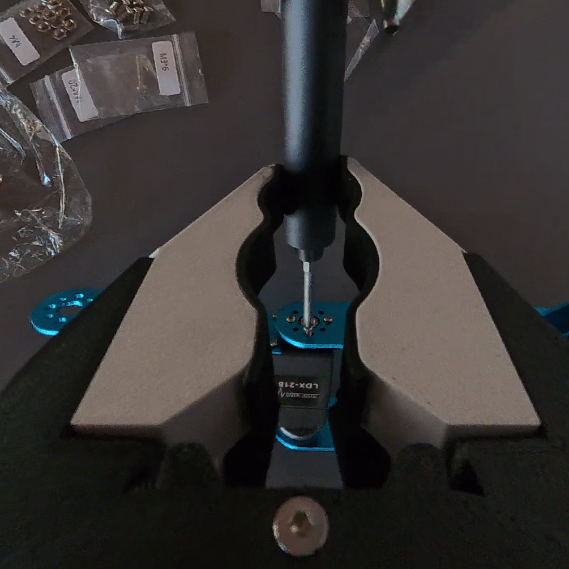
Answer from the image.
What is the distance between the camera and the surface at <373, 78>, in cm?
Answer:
23.4 centimeters
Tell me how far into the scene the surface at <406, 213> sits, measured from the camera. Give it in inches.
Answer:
4.1 inches
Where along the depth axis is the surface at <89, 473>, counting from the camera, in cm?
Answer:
6.6 centimeters
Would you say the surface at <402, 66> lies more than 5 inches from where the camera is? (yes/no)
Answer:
yes
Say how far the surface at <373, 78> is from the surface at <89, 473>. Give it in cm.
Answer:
23.1 centimeters
